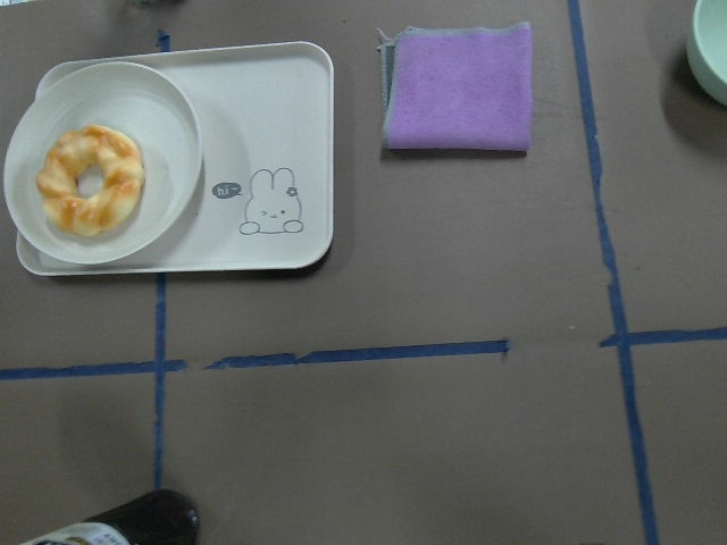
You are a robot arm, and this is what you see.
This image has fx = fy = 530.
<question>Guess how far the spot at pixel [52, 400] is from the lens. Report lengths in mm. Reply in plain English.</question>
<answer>The depth of the spot at pixel [52, 400] is 480 millimeters.</answer>
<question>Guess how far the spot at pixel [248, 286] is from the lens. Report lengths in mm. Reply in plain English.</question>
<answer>The depth of the spot at pixel [248, 286] is 474 millimeters.</answer>
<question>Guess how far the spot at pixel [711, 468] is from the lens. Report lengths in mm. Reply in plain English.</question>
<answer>The depth of the spot at pixel [711, 468] is 395 millimeters.</answer>
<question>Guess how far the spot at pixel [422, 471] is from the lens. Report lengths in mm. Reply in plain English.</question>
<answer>The depth of the spot at pixel [422, 471] is 424 millimeters.</answer>
